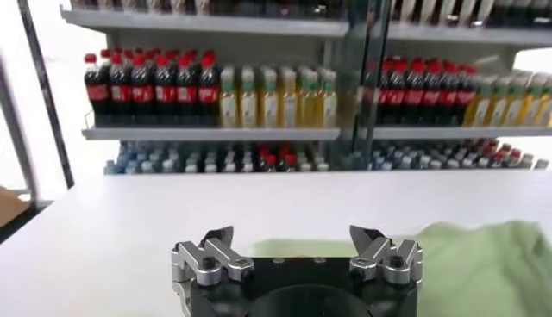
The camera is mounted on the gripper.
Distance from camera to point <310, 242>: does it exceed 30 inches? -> no
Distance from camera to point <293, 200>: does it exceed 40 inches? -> no
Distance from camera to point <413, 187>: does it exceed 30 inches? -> no
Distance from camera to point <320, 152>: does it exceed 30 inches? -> yes
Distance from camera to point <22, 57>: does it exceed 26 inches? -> yes
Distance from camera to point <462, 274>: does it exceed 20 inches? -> no
